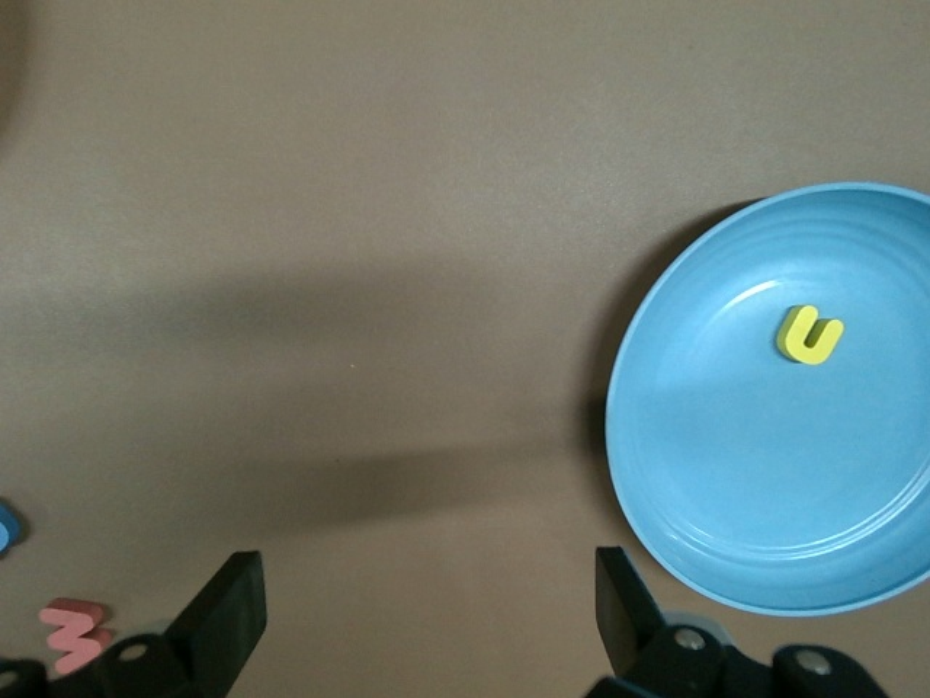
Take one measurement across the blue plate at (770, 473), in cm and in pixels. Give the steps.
Real size ≈ 18.9 cm
Opposite edges: (767, 199), (767, 612)
Apparent size = 612 − 199 = 413 px
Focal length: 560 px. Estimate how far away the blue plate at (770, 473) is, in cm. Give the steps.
Depth = focal length × real size / apparent size = 560 × 18.9 / 413 = 25.6 cm
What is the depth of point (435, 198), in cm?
24.8
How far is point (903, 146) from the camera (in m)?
0.251
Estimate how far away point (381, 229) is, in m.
0.249
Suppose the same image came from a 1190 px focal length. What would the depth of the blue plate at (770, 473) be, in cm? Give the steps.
Depth = focal length × real size / apparent size = 1190 × 18.9 / 413 = 54.5 cm
